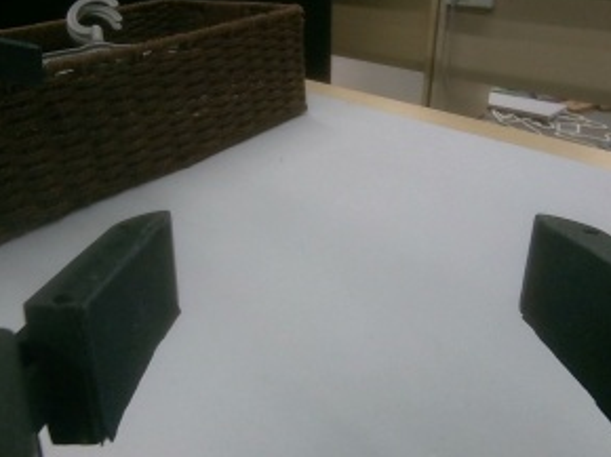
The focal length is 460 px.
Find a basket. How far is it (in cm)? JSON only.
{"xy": [138, 108], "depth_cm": 39.3}
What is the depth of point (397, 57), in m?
1.82
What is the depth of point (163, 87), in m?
0.41
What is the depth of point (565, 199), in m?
0.38
